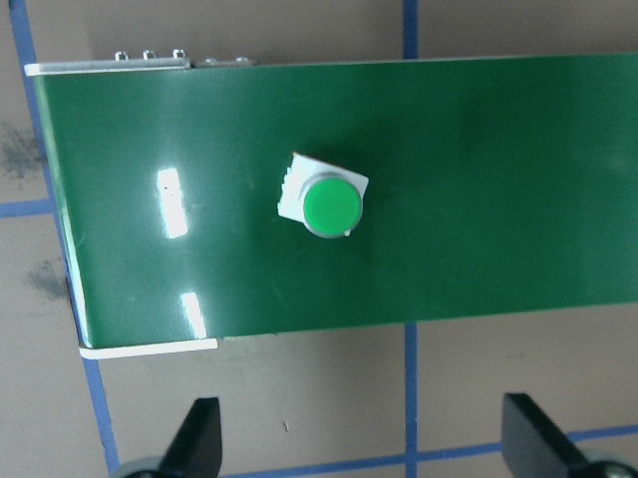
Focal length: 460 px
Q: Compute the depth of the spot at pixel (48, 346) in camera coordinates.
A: Around 33.4 centimetres.
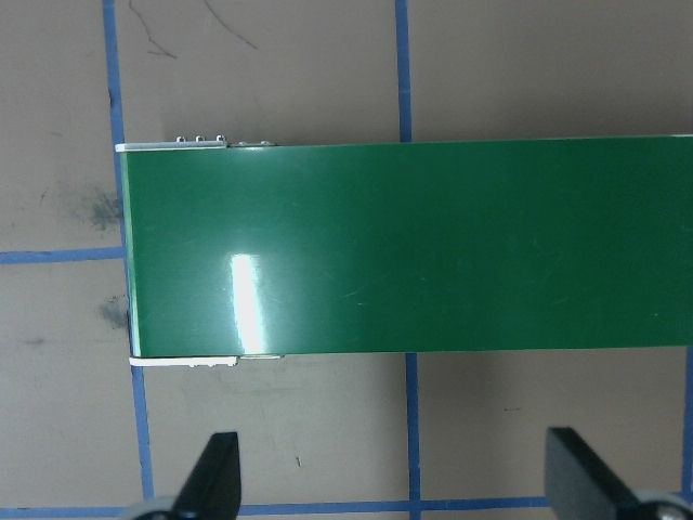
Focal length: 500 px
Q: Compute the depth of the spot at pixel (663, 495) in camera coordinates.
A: Around 44.0 centimetres.
